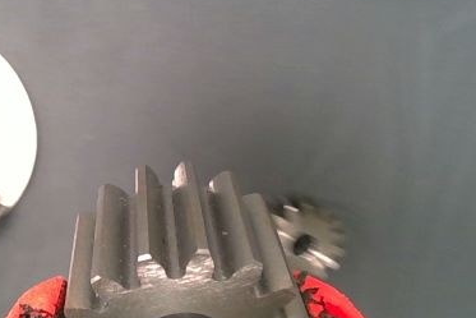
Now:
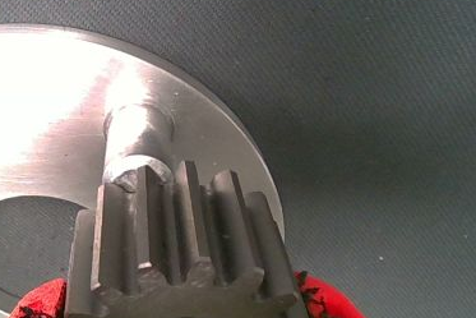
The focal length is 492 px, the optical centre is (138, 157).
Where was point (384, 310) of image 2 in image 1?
[87, 174]
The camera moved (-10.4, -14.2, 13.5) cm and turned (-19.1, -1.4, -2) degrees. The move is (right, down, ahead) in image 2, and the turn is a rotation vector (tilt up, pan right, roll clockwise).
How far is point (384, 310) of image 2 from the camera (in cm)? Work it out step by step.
In image 1: (87, 174)
Lens distortion: small
With the camera's turn undone = (87, 174) rotated by (19.1, 1.4, 2) degrees = (100, 4)
Shift in y = 4 - 310 = -306 px
Pixels from centre = 4 - 157 = -153 px
Depth = (focal length * move down - pixels from centre * move ahead) / shift = (492 * (-14.2) - (-153) * 13.5) / (-306) = (-6986.4 - (-2065.5)) / (-306) = -4920.9 / (-306) = 16.1 cm
